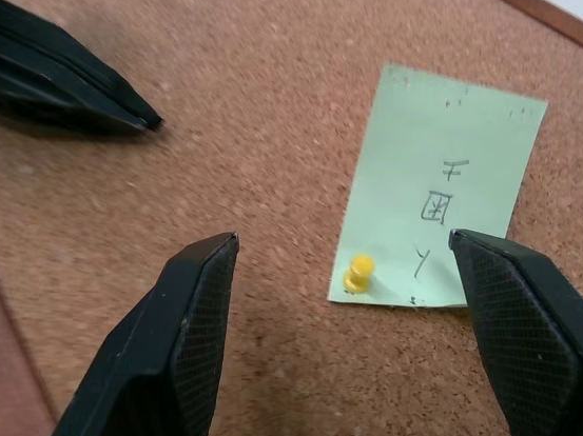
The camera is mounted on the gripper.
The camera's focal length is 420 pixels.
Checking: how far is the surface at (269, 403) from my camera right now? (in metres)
The camera sees the surface at (269, 403) at a depth of 0.105 m.
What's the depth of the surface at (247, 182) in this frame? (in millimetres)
Looking through the camera, the surface at (247, 182) is about 141 mm away.
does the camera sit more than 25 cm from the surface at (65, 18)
no
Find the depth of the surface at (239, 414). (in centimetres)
Seen from the camera, the surface at (239, 414) lies at a depth of 10.4 cm.
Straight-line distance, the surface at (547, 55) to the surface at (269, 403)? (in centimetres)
The actual distance between the surface at (547, 55) and the surface at (269, 403) is close to 19.9 cm.
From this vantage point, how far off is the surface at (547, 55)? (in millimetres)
The range from the camera to the surface at (547, 55) is 190 mm.
